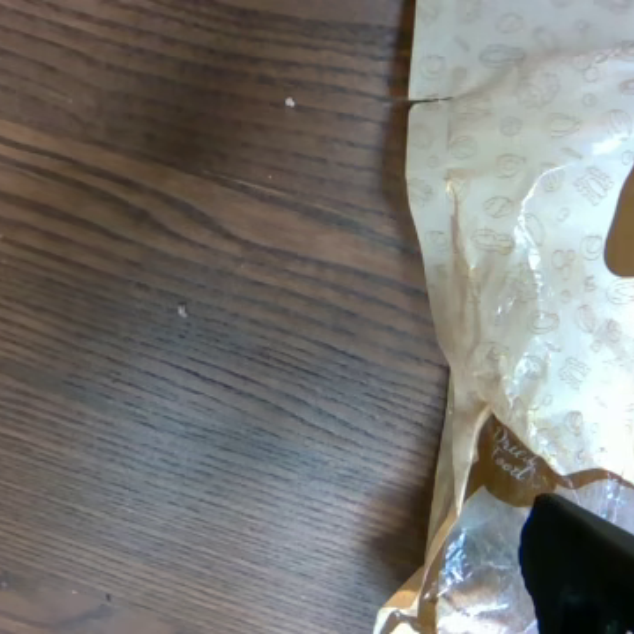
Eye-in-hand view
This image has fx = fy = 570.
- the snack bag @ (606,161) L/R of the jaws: Right.
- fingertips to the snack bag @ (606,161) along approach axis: 0.043 m.
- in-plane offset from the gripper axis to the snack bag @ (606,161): Right 0.072 m, then up 0.051 m.
